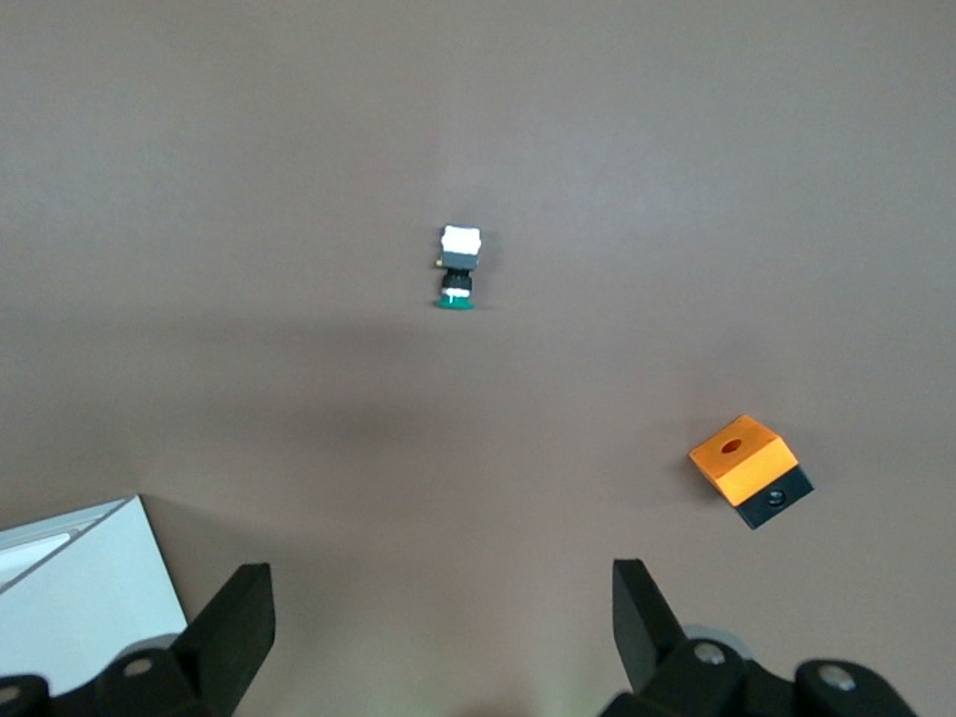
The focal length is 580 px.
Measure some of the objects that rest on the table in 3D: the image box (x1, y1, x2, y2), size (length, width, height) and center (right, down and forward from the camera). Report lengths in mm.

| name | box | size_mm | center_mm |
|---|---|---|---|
| orange and black block | [689, 415, 813, 529] | [73, 73, 77] | [263, 106, 566] |
| small toy figure | [436, 226, 481, 311] | [78, 36, 29] | [-18, -87, 556] |

